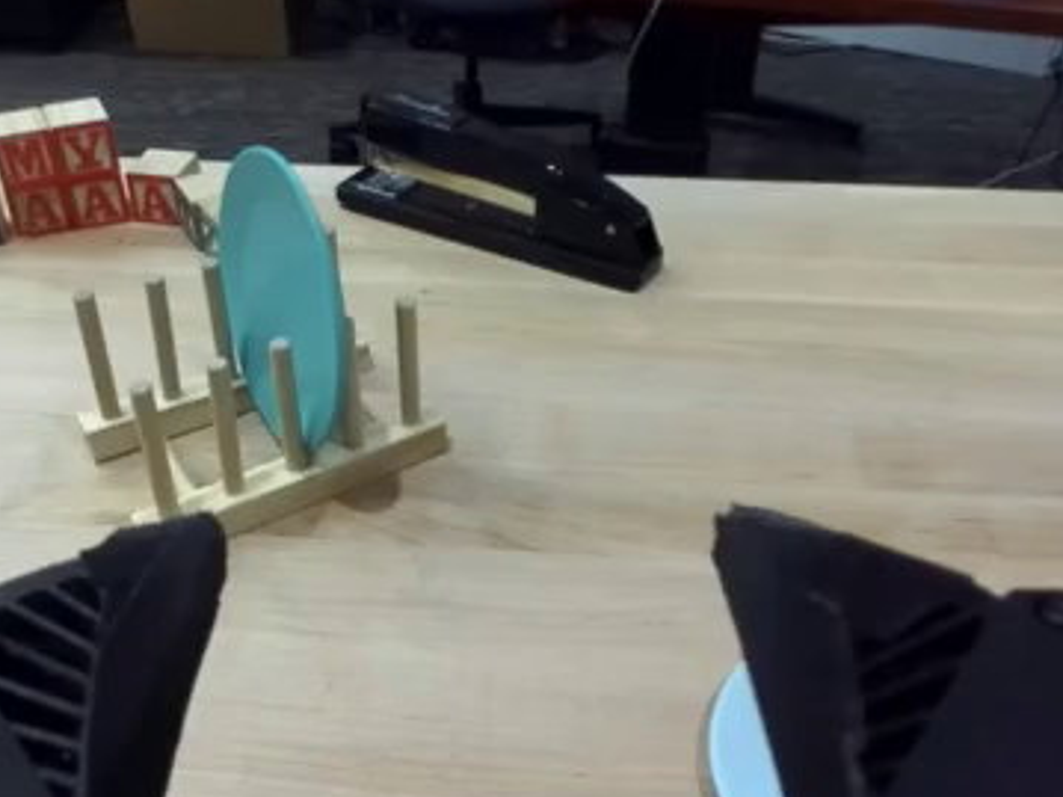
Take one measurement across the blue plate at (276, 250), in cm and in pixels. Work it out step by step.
Actual size: about 11.1 cm
Opposite edges: (258, 146), (309, 450)
Apparent size = sqrt((309 - 258)^2 + (450 - 146)^2) = 308 px
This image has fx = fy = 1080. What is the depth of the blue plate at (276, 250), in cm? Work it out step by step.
Distance = focal length * actual size / apparent size = 1080 * 11.1 / 308 = 38.9 cm
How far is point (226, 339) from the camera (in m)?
0.442
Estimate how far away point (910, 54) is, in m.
3.110
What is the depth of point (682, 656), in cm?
36.4
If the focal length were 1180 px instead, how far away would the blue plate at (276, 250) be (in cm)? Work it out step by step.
Distance = focal length * actual size / apparent size = 1180 * 11.1 / 308 = 42.5 cm
